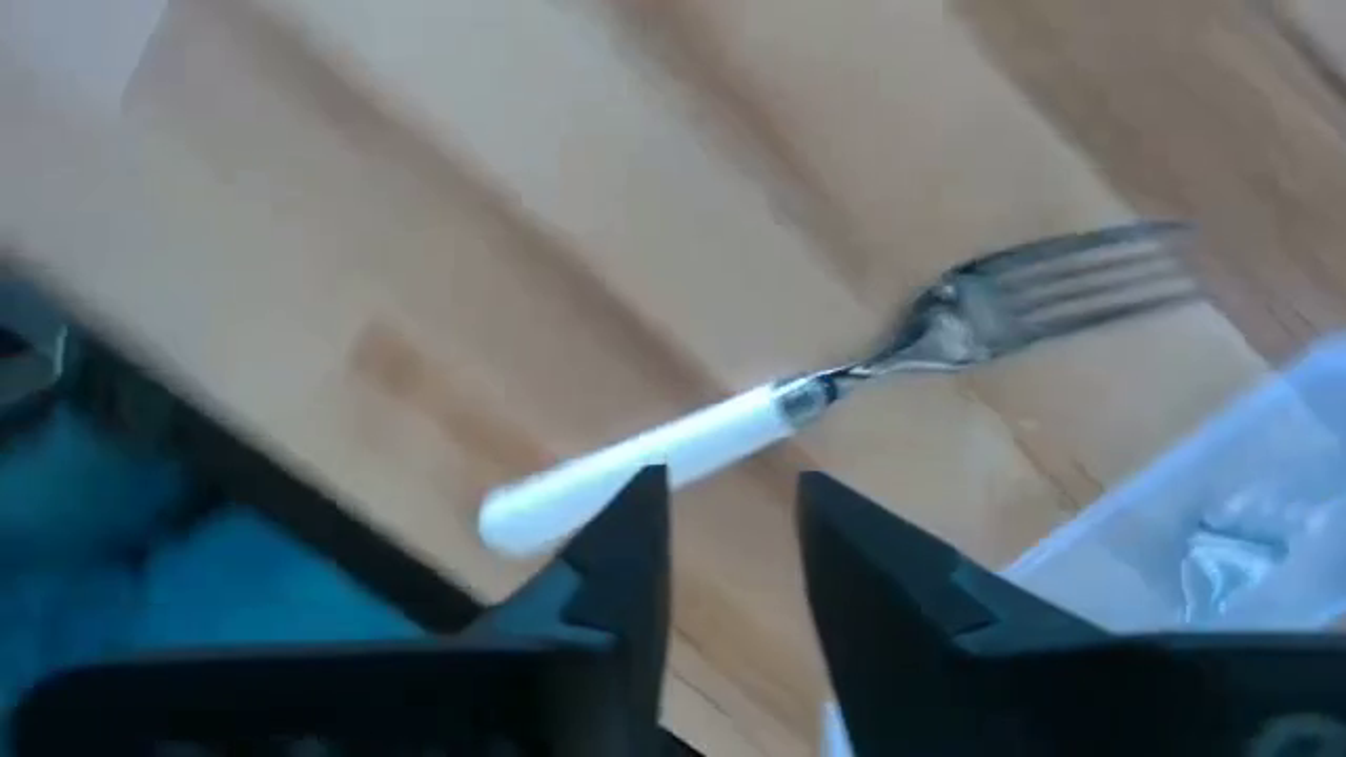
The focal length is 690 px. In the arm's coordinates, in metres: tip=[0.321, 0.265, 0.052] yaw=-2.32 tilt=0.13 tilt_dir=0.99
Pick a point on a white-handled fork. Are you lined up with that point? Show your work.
White-handled fork: at (695, 438)
Spot straight below the gripper: (761, 370)
Gap right in the picture ≈ -0.015 m
Gap up in the picture ≈ -0.016 m
Picture right, in the arm's axes = (cos(yaw), sin(yaw)) = (cos(-2.32), sin(-2.32)) = (-0.681, -0.732)
Picture up, in the arm's axes = (-sin(yaw), cos(yaw)) = (0.732, -0.681)
Move = gap right × picture right + gap up × picture up = -0.015 × (-0.681, -0.732) + (-0.016) × (0.732, -0.681) = (-0.001, 0.022) m
New position = tip + move = (0.321, 0.265) + (-0.001, 0.022) = (0.320, 0.287) m
Length of the move = √((-0.001)² + 0.022²) = 0.022 m
Lined up (within 0.02 m)? 0.022 ≥ 0.02, so no
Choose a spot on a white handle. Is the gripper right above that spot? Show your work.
White handle: at (526, 512)
Spot straight below the gripper: (761, 370)
Gap right in the picture ≈ -0.057 m
Gap up in the picture ≈ -0.038 m
Picture right, in the arm's axes = (cos(yaw), sin(yaw)) = (cos(-2.32), sin(-2.32)) = (-0.681, -0.732)
Picture up, in the arm's axes = (-sin(yaw), cos(yaw)) = (0.732, -0.681)
Move = gap right × picture right + gap up × picture up = -0.057 × (-0.681, -0.732) + (-0.038) × (0.732, -0.681) = (0.011, 0.068) m
New position = tip + move = (0.321, 0.265) + (0.011, 0.068) = (0.332, 0.333) m
Length of the move = √(0.011² + 0.068²) = 0.069 m
Lined up (within 0.02 m)? 0.069 ≥ 0.02, so no
